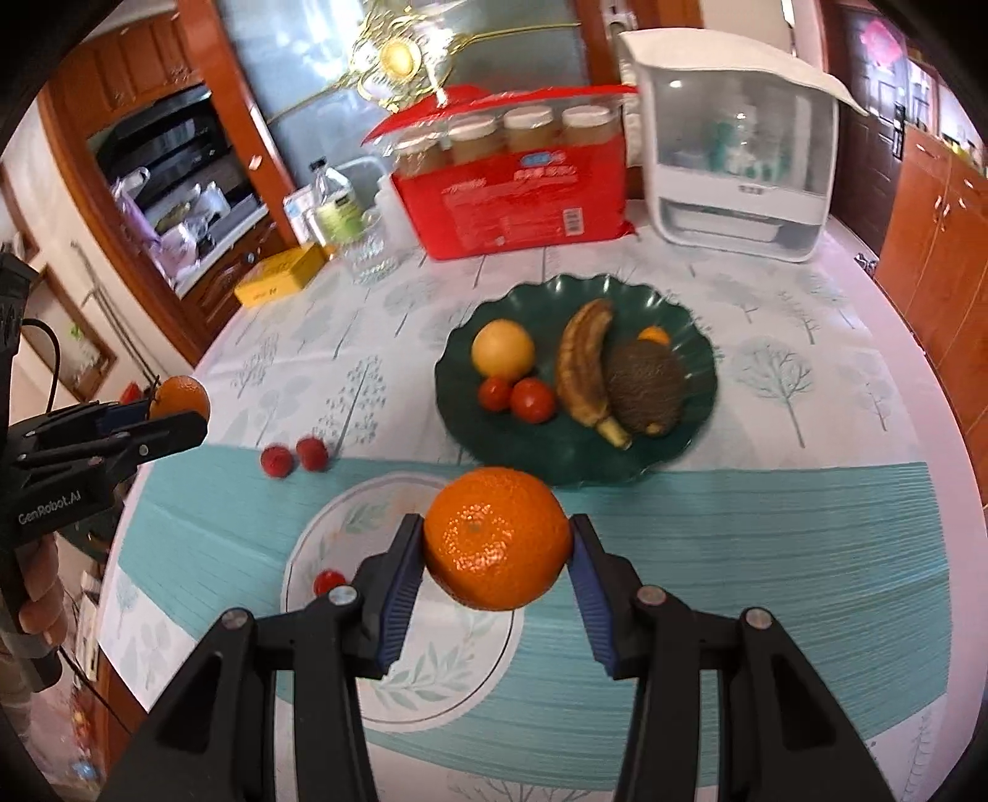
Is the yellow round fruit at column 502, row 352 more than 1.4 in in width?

yes

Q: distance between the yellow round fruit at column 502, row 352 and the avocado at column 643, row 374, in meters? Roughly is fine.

approx. 0.11 m

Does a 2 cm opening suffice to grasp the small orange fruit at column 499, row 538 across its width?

no

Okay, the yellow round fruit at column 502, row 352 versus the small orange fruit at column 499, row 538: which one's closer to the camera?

the small orange fruit

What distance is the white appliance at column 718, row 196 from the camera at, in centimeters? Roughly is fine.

approx. 32 cm

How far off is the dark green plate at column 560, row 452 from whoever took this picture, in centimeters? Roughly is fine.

approx. 28 cm

